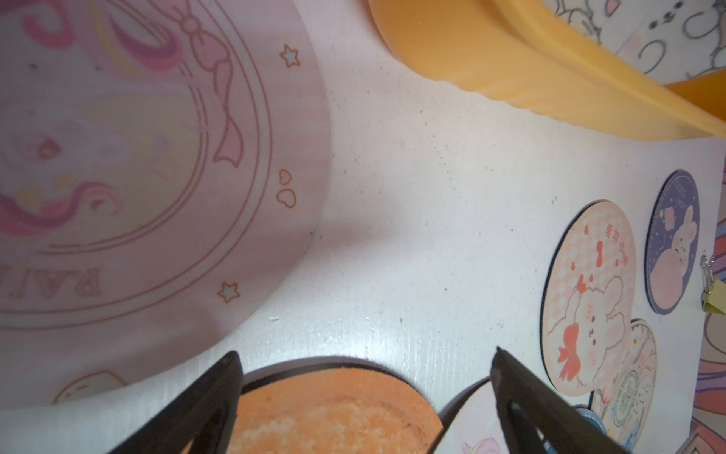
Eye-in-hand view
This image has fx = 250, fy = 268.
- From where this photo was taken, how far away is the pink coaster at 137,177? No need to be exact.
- approximately 90 millimeters
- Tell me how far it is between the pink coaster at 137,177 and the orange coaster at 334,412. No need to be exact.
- approximately 128 millimeters
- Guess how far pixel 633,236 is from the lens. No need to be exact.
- approximately 278 millimeters
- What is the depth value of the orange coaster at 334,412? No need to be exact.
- approximately 127 millimeters
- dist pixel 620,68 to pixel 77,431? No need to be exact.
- approximately 227 millimeters
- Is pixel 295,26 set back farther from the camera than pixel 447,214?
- no
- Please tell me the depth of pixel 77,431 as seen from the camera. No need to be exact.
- approximately 88 millimeters
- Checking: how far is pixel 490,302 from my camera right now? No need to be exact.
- approximately 181 millimeters
